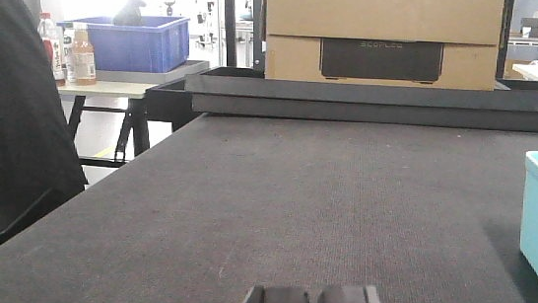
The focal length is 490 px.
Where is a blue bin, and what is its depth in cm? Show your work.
Position in the image: (152, 47)
Edge pixels: (131, 26), (131, 70)
Size in the image = 70 - 26 = 44 px
True size ≈ 13.9 cm
Distance from the camera = focal length * true size / size in the image = 490 * 13.9 / 44 = 154.8 cm
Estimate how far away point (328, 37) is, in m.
0.980
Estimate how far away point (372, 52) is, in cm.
98.4
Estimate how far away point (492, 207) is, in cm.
60.3
